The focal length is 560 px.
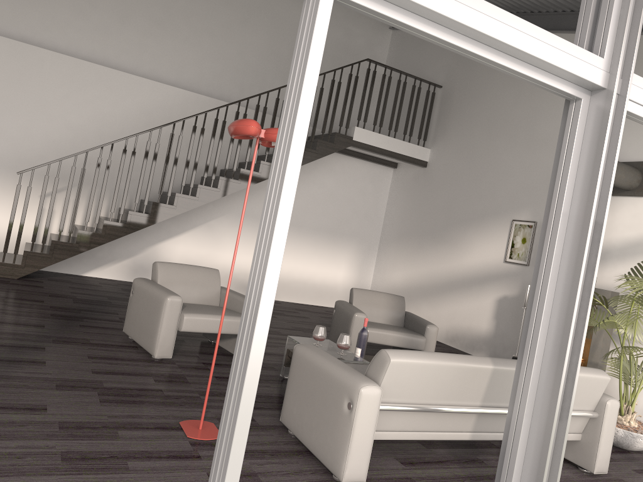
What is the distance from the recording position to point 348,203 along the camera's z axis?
32.4 feet

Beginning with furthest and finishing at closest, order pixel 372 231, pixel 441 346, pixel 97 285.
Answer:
pixel 372 231 → pixel 441 346 → pixel 97 285

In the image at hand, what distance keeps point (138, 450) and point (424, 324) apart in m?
3.64

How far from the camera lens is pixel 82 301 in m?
6.17

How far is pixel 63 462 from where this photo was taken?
2522 millimetres

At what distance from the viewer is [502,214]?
7683mm

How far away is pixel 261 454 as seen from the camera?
9.96ft

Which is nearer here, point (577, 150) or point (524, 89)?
point (577, 150)

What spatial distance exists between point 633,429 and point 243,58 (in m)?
8.08

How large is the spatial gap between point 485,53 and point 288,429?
2445 millimetres

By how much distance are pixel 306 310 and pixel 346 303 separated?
2860 mm

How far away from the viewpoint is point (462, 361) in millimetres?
3106

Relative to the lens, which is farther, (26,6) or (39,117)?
(26,6)

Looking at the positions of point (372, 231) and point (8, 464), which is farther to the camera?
point (372, 231)

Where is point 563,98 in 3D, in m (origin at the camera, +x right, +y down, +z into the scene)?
(3.10, -1.54, 7.12)

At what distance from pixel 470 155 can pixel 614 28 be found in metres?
5.77

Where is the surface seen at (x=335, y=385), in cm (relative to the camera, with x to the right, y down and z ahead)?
(8, 89, 299)

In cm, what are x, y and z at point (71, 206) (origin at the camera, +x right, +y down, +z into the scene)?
(-354, -19, 787)

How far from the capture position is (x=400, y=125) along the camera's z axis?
10.3 meters

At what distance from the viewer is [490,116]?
8260 mm

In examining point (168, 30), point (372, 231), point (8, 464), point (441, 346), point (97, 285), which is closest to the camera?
point (8, 464)

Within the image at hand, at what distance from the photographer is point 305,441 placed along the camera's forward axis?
317 cm

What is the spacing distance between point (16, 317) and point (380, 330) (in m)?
3.38
